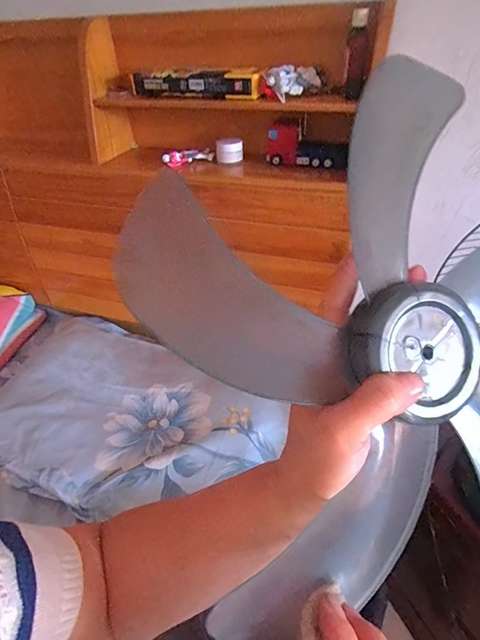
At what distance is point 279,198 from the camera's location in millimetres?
643

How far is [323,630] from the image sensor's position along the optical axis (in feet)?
0.571

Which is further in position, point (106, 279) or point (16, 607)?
point (106, 279)

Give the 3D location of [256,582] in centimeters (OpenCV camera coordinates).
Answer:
(0.8, 12.6, 17.6)

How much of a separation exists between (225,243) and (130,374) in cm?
34.6

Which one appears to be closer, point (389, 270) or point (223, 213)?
point (389, 270)

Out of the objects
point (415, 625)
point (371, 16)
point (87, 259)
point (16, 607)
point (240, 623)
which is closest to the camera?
point (240, 623)

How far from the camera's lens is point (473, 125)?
2.182ft

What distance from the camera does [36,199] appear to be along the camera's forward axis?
0.843m

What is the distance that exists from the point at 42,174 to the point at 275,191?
0.531m

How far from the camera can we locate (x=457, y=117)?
2.180 feet

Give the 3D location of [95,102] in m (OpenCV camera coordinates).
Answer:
(-0.282, -0.422, 0.720)

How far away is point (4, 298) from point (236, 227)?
2.235ft

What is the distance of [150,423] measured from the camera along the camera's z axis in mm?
707

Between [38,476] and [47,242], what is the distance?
53.8 cm

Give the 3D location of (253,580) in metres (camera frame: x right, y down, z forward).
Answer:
(0.006, 0.124, 0.175)

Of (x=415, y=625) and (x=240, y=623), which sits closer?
(x=240, y=623)

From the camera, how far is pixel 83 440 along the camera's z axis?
67.8 centimetres

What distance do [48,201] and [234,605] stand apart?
88.8 centimetres

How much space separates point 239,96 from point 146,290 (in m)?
0.446

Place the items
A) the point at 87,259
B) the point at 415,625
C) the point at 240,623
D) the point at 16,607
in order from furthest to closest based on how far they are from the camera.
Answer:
the point at 87,259 → the point at 415,625 → the point at 16,607 → the point at 240,623

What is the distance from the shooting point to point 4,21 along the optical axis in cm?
86.5

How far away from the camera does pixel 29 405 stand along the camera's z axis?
73.7 centimetres
